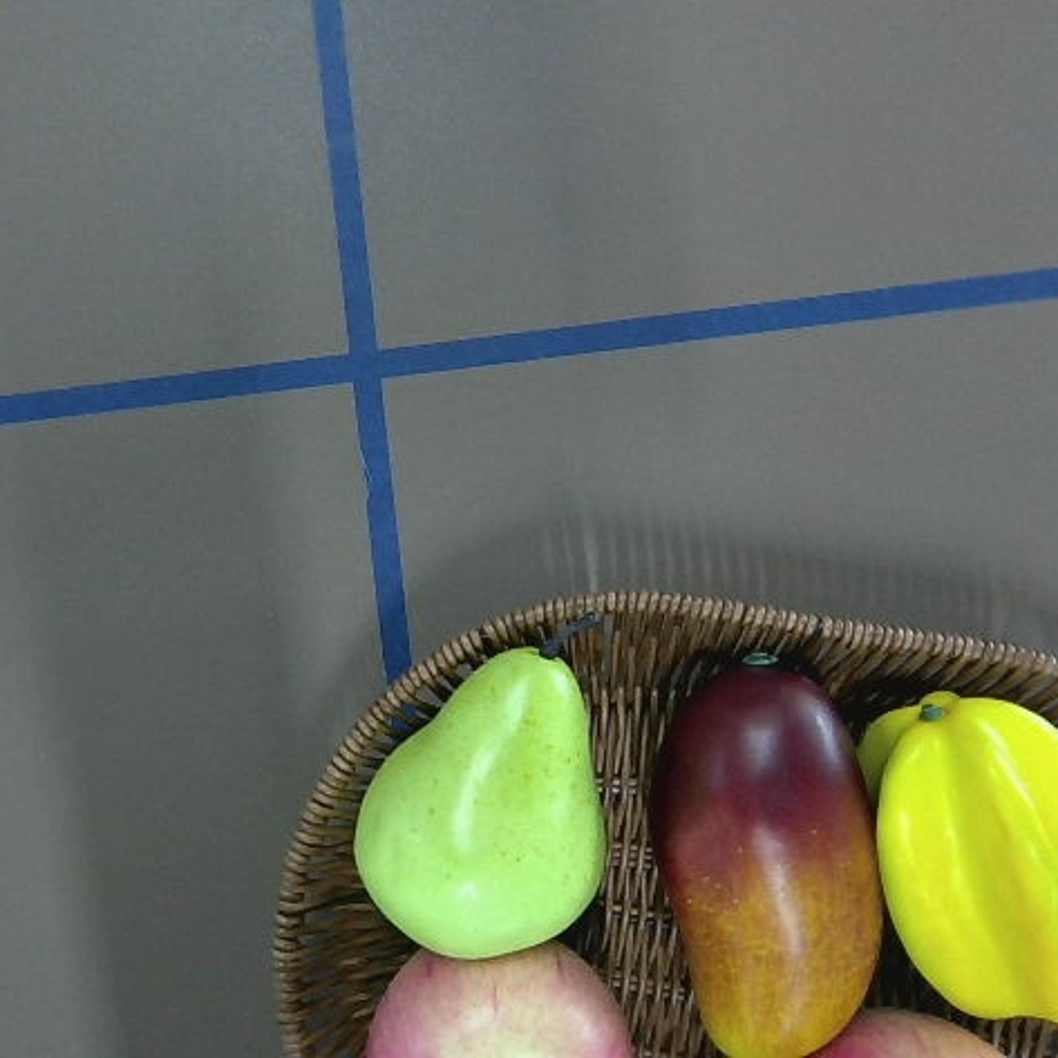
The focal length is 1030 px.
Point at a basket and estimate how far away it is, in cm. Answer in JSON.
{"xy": [629, 622], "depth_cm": 32.4}
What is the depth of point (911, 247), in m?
0.356
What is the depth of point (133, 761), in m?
0.371
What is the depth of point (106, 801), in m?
0.372
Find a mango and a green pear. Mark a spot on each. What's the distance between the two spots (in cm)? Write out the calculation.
Mango: pixel (772, 857), depth ≈ 29.5 cm
Green pear: pixel (484, 813), depth ≈ 29.2 cm
Offset in the image plane ≈ 8.4 cm
Depth offset = 29.5 - 29.2 = 0.3 cm
Distance = √(offset in the image plane² + depth offset²) = √(8.4² + 0.3²) = 8.4 cm
